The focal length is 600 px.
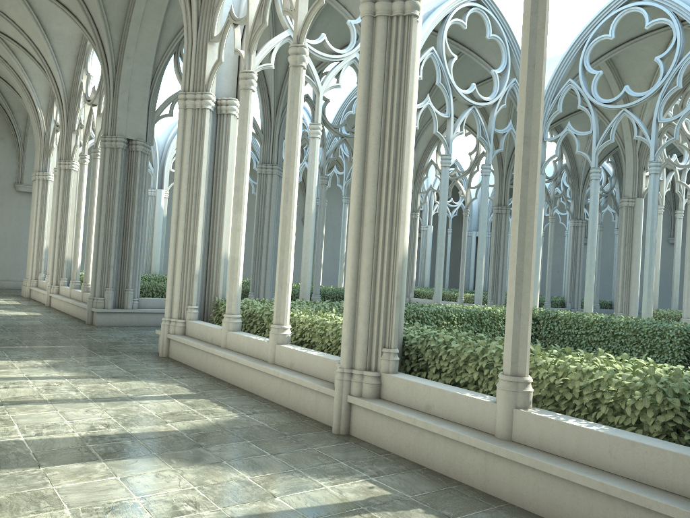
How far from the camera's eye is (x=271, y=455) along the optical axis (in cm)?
465

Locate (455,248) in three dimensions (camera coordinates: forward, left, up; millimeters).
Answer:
(37610, -6934, 657)

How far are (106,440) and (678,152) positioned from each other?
26655mm

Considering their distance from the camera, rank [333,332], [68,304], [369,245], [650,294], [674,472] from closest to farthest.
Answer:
[674,472] < [369,245] < [333,332] < [650,294] < [68,304]

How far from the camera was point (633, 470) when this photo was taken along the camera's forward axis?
11.4ft

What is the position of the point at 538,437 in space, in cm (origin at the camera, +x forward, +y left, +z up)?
(400, -129, -119)

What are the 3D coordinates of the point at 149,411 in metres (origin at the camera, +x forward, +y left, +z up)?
(5.76, 1.88, -1.47)

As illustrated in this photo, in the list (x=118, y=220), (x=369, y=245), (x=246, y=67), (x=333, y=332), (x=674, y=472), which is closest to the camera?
(x=674, y=472)

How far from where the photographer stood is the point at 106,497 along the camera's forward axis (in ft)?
11.9

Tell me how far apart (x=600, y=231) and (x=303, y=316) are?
67.3 ft

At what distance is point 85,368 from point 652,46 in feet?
48.9

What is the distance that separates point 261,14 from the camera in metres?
7.78

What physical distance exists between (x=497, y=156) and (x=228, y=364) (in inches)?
613

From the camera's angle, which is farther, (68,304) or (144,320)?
(68,304)

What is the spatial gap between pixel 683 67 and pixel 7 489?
42.2ft

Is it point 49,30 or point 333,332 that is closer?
point 333,332

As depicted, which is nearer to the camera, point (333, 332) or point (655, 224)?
point (333, 332)

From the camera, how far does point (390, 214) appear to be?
540 centimetres

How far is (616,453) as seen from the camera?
3.56 meters

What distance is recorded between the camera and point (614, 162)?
82.4ft

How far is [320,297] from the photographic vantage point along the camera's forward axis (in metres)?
16.9

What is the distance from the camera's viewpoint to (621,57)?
15772mm

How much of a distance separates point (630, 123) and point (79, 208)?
1511 cm
